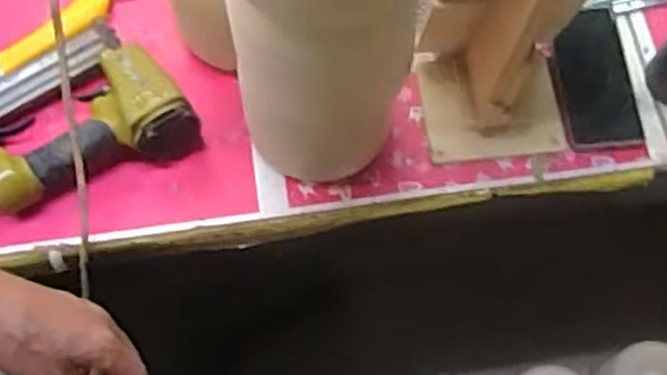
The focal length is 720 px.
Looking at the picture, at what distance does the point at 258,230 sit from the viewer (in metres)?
0.710

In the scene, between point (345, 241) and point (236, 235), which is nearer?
point (236, 235)

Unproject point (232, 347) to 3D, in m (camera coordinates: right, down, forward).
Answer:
(-0.183, 0.291, 1.308)

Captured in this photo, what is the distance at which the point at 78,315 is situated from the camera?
50.1cm

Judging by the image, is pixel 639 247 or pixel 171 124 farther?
pixel 639 247

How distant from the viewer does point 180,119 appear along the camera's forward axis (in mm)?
677

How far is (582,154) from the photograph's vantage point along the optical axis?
723 millimetres

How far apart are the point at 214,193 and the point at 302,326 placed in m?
0.651

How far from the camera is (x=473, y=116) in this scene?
2.412 feet

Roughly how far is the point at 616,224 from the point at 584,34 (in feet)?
2.392

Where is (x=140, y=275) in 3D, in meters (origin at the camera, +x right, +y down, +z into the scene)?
(-0.343, 0.159, 1.305)

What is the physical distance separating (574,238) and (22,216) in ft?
3.269

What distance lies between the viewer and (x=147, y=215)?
0.706 metres

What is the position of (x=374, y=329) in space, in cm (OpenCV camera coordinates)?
(7.5, 25.9, 130.5)

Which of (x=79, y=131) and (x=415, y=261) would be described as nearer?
(x=79, y=131)

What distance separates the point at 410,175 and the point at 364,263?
0.624 m

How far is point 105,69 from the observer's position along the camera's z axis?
71.6 cm

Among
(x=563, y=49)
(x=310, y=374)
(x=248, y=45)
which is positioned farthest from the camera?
(x=310, y=374)

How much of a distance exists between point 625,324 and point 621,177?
70.4 cm

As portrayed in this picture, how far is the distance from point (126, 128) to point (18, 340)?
0.259 m

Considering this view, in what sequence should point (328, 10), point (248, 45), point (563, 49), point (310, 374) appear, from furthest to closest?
point (310, 374) > point (563, 49) > point (248, 45) > point (328, 10)

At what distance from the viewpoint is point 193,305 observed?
51.78 inches

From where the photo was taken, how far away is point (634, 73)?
0.754m
